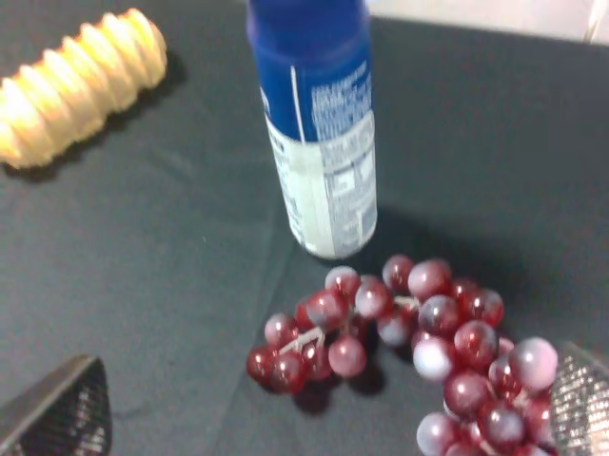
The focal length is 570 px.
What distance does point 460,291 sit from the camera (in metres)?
0.27

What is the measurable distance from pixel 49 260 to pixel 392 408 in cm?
22.6

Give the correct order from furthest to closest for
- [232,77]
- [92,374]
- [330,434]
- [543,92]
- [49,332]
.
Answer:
[232,77] → [543,92] → [49,332] → [330,434] → [92,374]

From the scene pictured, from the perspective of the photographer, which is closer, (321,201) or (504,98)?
(321,201)

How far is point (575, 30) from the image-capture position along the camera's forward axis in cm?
40.4

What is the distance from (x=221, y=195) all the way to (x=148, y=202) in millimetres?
48

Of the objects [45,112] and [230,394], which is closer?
[230,394]

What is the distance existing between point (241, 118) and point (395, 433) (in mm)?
241

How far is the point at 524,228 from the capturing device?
0.34 metres

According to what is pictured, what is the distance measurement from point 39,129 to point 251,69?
0.517 ft

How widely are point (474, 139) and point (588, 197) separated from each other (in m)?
0.08

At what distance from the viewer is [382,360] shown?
29.9cm

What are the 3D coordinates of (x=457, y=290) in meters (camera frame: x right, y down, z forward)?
(0.073, 0.027, 0.269)

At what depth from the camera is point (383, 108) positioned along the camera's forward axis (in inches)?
15.78

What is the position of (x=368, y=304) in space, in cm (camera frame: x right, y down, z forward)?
(3.2, 3.5, 27.7)

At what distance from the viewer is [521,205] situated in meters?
0.34

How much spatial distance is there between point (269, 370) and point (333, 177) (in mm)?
101

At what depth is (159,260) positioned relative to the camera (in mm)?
350

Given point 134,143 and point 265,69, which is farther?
point 134,143

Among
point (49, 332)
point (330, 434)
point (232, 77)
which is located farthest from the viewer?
point (232, 77)

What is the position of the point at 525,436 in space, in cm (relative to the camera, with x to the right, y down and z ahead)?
(8.5, 7.8, 22.0)

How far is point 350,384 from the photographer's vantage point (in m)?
0.29

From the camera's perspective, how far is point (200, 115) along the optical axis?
1.373 ft
